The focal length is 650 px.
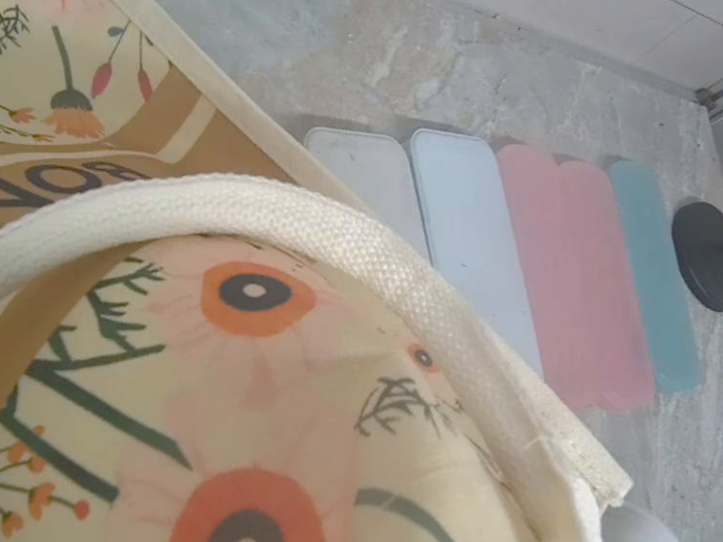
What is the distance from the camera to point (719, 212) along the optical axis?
73.4 centimetres

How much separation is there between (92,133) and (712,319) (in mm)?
637

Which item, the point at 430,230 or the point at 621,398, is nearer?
the point at 430,230

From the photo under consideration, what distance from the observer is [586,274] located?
22.75 inches

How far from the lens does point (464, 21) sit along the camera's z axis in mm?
605

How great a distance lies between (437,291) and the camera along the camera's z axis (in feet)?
0.47

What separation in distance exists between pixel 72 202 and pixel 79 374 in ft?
0.12

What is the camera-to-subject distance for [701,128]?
0.79 meters

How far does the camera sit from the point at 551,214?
1.885 ft

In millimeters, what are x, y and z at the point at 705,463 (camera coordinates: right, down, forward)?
(328, 174, 607)

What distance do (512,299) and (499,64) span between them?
0.23 m

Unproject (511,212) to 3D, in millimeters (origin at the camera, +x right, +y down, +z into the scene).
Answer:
(124, -43, 544)

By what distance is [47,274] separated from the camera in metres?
0.16

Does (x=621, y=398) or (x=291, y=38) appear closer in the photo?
(x=291, y=38)

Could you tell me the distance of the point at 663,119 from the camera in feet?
2.47

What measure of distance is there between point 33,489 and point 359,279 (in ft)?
0.28

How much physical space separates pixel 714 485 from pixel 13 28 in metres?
0.66

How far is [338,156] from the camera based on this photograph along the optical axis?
0.46 meters

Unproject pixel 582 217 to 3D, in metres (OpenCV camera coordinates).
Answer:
(0.201, -0.042, 0.596)

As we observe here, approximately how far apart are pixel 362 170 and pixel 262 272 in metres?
0.31
